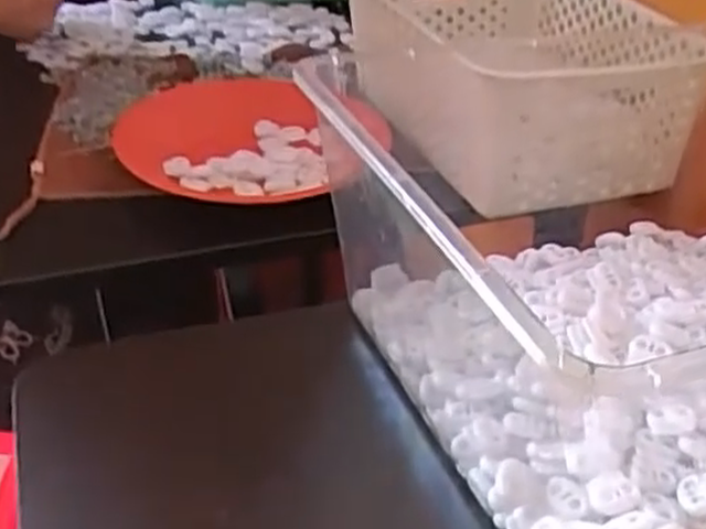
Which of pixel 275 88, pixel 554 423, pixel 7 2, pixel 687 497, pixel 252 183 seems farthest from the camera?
pixel 7 2

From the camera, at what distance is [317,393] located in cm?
46.7

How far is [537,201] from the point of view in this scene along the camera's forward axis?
0.63m

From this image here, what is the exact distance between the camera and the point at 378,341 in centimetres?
46.7

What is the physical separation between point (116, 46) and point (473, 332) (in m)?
0.53

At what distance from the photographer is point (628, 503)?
1.135 feet

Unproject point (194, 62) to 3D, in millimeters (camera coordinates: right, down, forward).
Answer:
(-140, -182, 837)

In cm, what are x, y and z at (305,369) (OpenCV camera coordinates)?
(-2.6, 5.9, 48.1)

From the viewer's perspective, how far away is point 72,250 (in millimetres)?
569

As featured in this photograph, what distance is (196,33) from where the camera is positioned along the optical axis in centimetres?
94.3

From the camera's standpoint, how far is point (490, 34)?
881mm

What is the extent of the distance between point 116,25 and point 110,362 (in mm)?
545

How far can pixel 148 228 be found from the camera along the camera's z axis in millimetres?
590

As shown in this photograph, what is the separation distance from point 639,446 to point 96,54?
0.64m

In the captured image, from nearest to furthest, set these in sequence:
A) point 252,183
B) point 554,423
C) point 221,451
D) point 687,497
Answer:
point 687,497
point 554,423
point 221,451
point 252,183

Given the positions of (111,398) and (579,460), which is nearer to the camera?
(579,460)

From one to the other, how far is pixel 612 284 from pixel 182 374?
244mm

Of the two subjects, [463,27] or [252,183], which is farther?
[463,27]

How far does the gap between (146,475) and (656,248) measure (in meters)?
0.34

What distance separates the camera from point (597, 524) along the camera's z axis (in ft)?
1.10

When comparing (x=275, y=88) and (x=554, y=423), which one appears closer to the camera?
(x=554, y=423)

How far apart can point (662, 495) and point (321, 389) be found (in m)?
0.19

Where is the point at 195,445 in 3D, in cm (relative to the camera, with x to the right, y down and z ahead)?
(-8.0, 9.4, 45.5)
